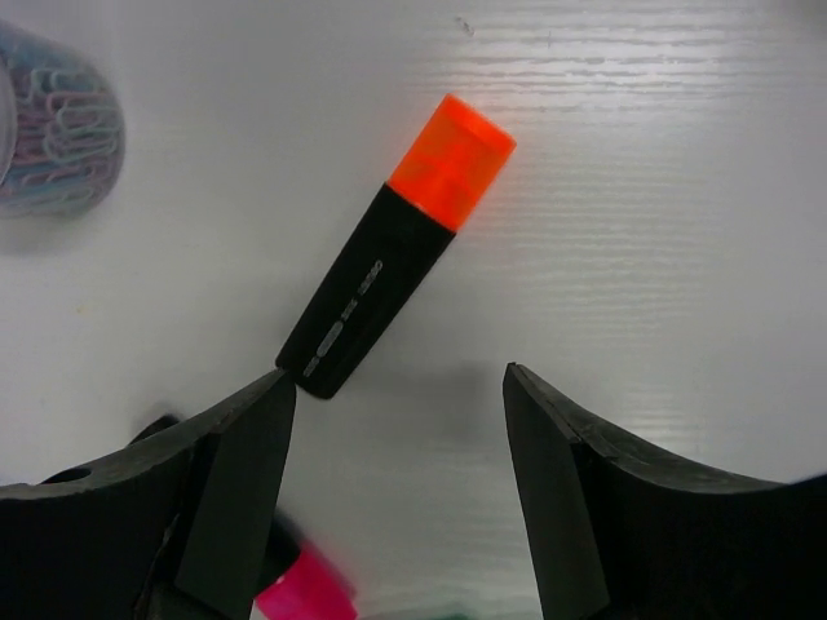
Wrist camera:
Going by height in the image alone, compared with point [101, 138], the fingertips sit lower.
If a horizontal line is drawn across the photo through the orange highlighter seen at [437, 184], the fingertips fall below it.
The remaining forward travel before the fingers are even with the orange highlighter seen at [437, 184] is 48 mm.
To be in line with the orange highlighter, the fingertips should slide 12 mm to the right.
